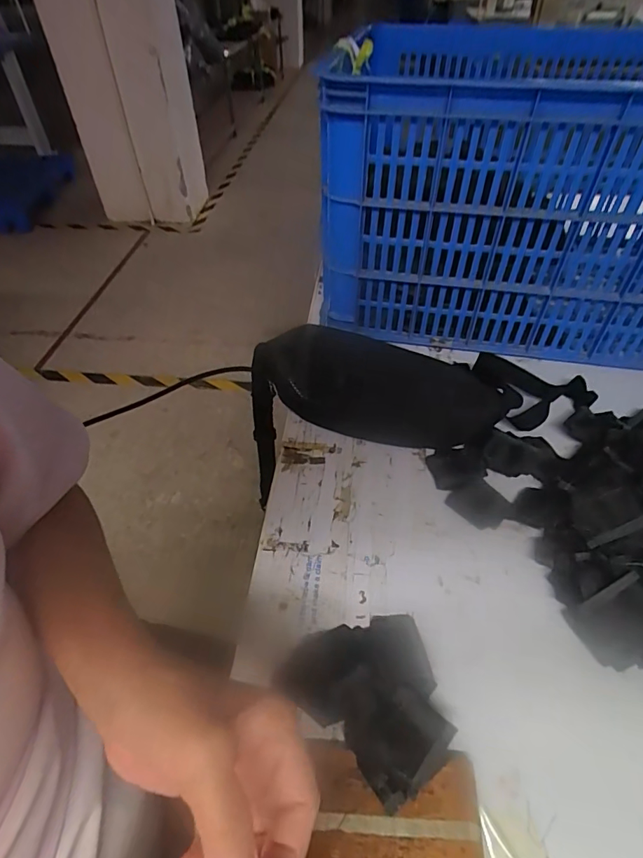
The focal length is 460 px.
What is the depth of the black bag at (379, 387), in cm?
54.1
